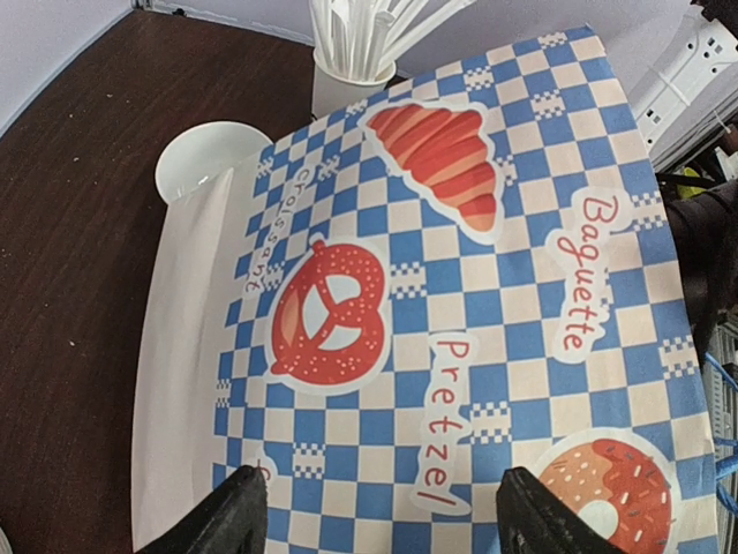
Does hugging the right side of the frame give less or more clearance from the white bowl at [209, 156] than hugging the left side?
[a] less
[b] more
[b]
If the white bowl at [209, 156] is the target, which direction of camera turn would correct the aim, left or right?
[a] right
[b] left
[b]
